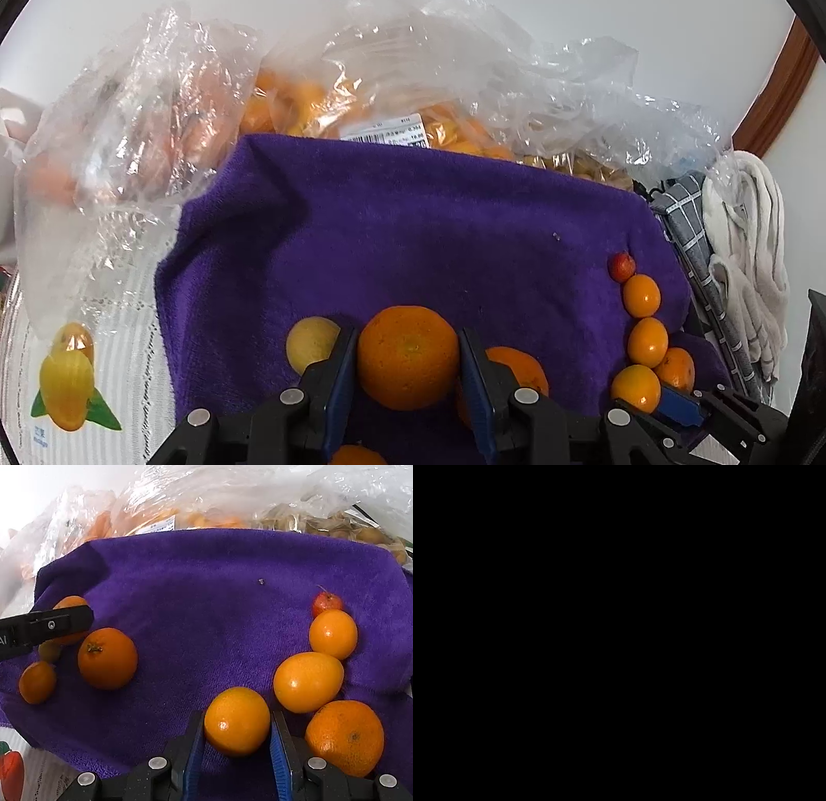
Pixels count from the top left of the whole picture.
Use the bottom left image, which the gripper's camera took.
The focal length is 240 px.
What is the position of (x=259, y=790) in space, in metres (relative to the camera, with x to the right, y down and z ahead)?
(0.024, 0.078, 0.098)

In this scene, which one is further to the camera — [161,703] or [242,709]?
[161,703]

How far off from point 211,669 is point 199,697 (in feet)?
0.068

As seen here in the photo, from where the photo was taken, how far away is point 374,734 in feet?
0.257

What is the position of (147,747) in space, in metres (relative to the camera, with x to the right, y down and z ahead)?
(-0.036, 0.065, 0.126)

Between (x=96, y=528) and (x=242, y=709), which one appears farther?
(x=96, y=528)

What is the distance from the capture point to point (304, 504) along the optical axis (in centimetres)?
19.1

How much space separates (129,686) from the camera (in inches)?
6.13

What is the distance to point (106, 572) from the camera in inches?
10.14

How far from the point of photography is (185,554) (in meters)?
0.227

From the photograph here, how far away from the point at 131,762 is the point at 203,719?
5.6cm

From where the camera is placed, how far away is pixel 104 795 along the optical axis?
0.063 meters

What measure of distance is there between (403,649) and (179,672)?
0.466 ft

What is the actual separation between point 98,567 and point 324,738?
10.77 inches

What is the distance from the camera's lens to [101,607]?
0.222 meters

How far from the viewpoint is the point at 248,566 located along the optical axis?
207mm

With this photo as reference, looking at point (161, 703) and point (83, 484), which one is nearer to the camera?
point (161, 703)
